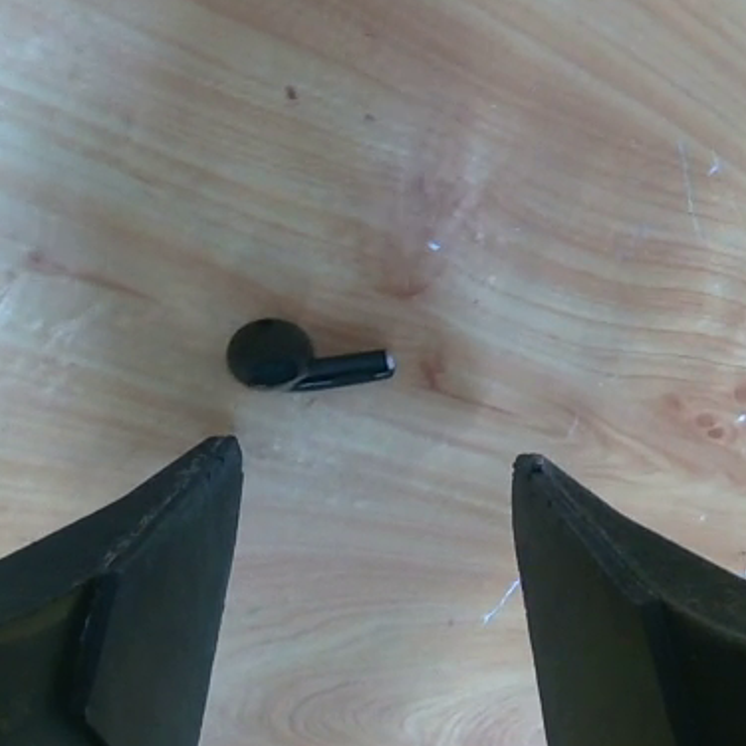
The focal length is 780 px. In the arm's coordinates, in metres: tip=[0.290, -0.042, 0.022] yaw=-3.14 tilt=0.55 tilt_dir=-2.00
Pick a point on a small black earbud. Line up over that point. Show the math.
Small black earbud: pixel (270, 350)
Where the gripper would land: (355, 434)
Offset right in the image ≈ -0.018 m
Offset up in the image ≈ 0.021 m
Image right, in the arm's axes = (cos(yaw), sin(yaw)) = (cos(-3.14), sin(-3.14)) = (-1.000, -0.002)
Image up, in the arm's axes = (-sin(yaw), cos(yaw)) = (0.002, -1.000)
Move = offset right × image right + offset up × image up = -0.018 × (-1.000, -0.002) + 0.021 × (0.002, -1.000) = (0.018, -0.021) m
New position = tip + move = (0.290, -0.042) + (0.018, -0.021) = (0.308, -0.063) m
Length of the move = √(0.018² + (-0.021)²) = 0.028 m
Lined up before the move (within 0.02 m)? 0.028 ≥ 0.02, so no
